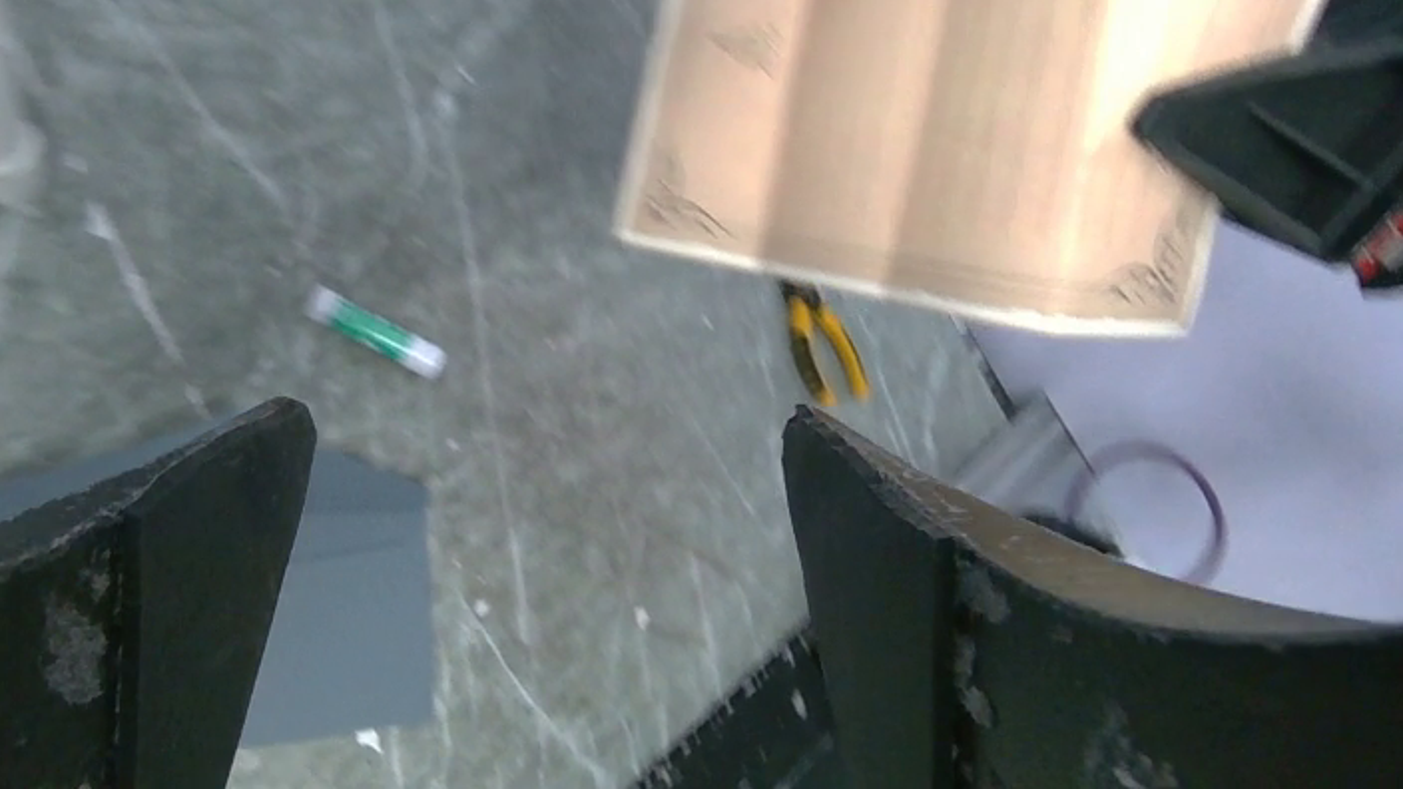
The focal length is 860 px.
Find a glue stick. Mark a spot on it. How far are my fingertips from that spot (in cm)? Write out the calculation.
Where the fingertips would meet: at (544, 417), depth ≈ 14.9 cm
Glue stick: at (367, 329), depth ≈ 49.7 cm
Forward = object depth - fingertip depth = 49.7 - 14.9 = 34.8 cm
Right of the fingertips ≈ -11.6 cm
Down from the fingertips ≈ -1.0 cm
Total distance = √(forward² + right² + down²) = √(34.8² + (-11.6)² + (-1.0)²) = 36.7 cm
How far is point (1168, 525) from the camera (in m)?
0.773
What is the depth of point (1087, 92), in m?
0.261
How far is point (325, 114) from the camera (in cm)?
54.9
